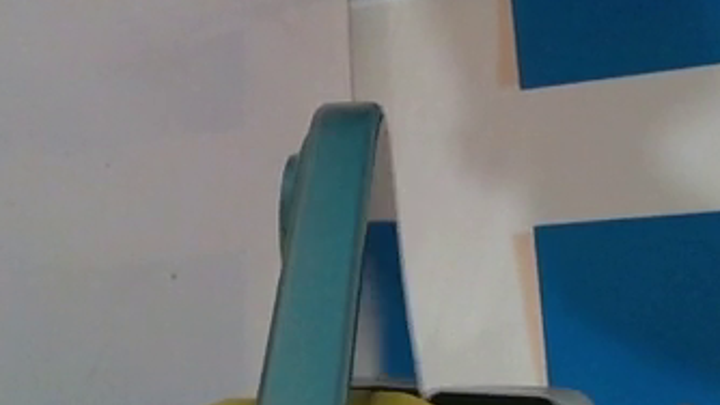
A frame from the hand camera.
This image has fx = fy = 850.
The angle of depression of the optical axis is 17 degrees.
